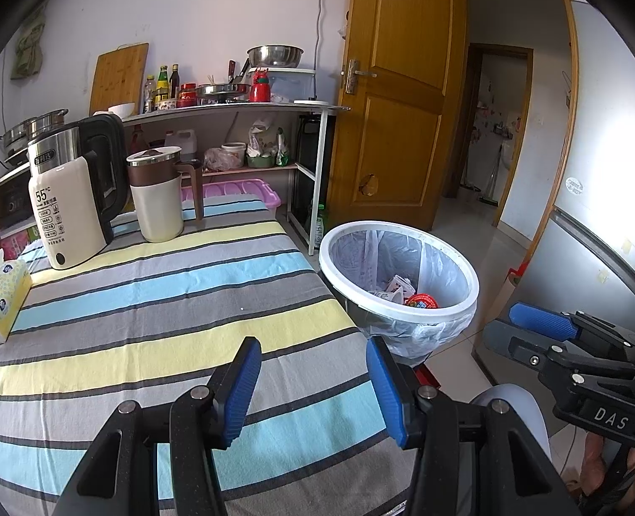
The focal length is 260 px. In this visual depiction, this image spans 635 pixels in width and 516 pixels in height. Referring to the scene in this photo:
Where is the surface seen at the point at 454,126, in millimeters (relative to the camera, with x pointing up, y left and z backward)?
(839, -857, -1307)

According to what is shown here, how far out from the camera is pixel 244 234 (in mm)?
388

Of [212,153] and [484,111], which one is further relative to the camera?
[484,111]

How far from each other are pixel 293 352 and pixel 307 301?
7.1 centimetres

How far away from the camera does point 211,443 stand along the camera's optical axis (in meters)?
0.058

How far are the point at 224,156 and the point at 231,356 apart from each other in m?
1.149

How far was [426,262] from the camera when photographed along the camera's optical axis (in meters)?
0.445

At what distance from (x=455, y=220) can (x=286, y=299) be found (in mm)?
2265

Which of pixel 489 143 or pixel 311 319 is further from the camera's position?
pixel 489 143

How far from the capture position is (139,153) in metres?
0.303

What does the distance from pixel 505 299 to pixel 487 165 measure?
9.417 ft

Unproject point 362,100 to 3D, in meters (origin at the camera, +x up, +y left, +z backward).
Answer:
(0.767, -0.217, -1.072)

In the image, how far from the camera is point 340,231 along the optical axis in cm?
41.3

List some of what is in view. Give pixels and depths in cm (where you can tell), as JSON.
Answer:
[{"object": "tissue box", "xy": [1, 296]}, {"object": "striped table", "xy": [151, 317], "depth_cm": 22.4}, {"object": "white kettle", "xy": [67, 212]}, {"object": "wooden door", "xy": [399, 119], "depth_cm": 118.7}, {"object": "brown-and-cream jug", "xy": [157, 199], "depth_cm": 31.3}, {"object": "white-rimmed trash bin", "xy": [466, 309], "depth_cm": 27.3}]

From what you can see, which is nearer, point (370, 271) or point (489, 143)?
point (370, 271)

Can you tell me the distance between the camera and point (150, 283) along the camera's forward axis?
0.880 feet

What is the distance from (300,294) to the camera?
0.930ft

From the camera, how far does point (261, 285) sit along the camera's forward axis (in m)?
0.289
